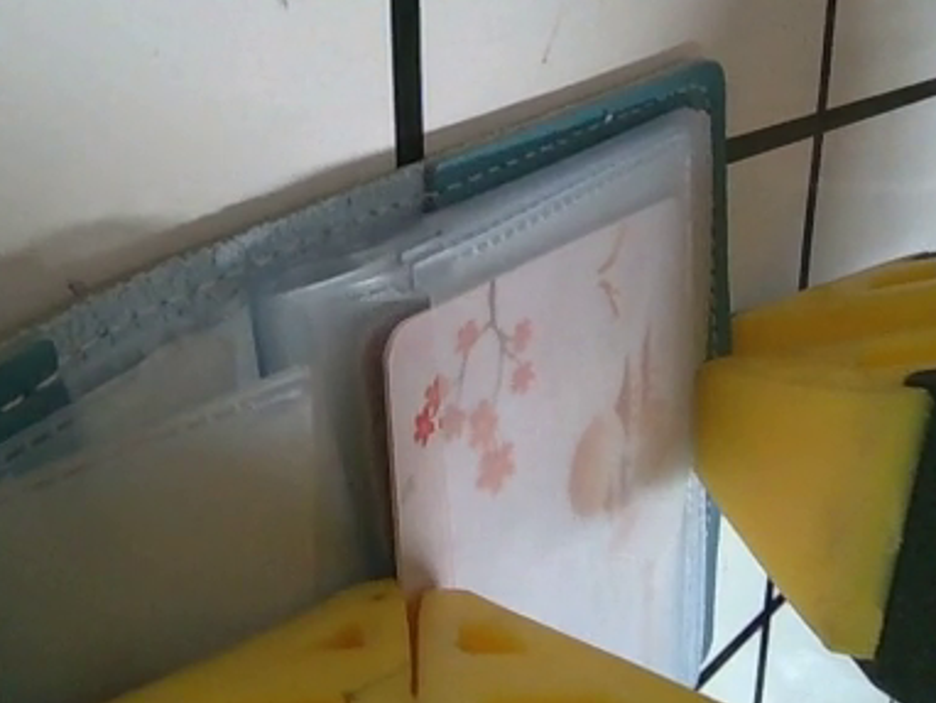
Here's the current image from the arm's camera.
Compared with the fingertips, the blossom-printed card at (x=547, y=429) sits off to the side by 1.6 cm right.
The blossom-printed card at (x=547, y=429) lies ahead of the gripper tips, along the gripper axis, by 2.4 cm.
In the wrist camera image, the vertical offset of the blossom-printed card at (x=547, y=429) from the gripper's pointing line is 0.8 cm up.
